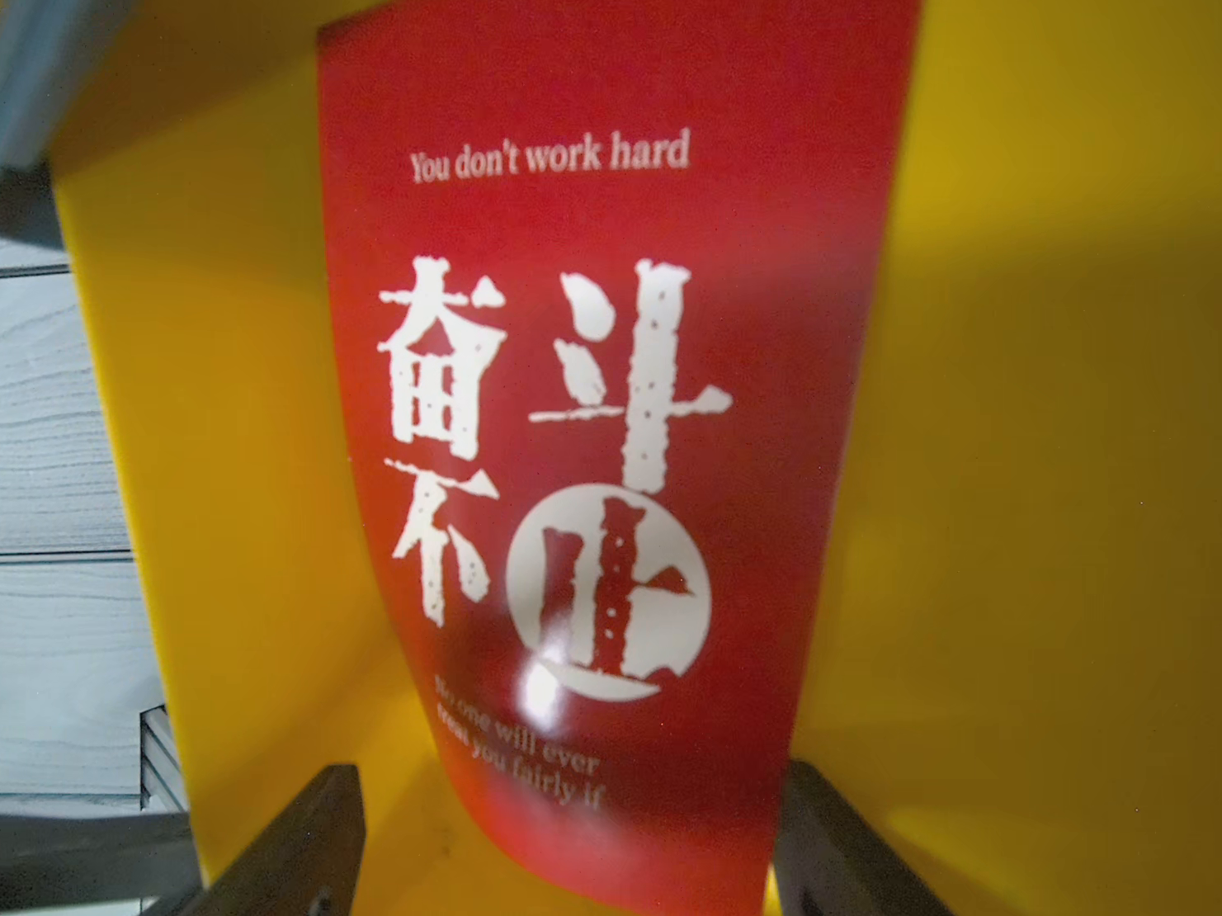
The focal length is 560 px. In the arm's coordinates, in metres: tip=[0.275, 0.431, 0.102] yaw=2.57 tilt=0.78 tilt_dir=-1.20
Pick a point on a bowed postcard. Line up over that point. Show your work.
Bowed postcard: at (603, 405)
Going straight down, the gripper lands at: (576, 768)
Error right in the image ≈ 0.010 m
Error up in the image ≈ 0.059 m
Image right, in the arm's axes = (cos(yaw), sin(yaw)) = (cos(2.57), sin(2.57)) = (-0.841, 0.541)
Image up, in the arm's axes = (-sin(yaw), cos(yaw)) = (-0.541, -0.841)
Move = error right × image right + error up × image up = 0.010 × (-0.841, 0.541) + 0.059 × (-0.541, -0.841) = (-0.040, -0.044) m
New position = tip + move = (0.275, 0.431) + (-0.040, -0.044) = (0.235, 0.387) m
Distance to move = √((-0.040)² + (-0.044)²) = 0.059 m
Lined up before the move (within 0.02 m)? 0.059 ≥ 0.02, so no
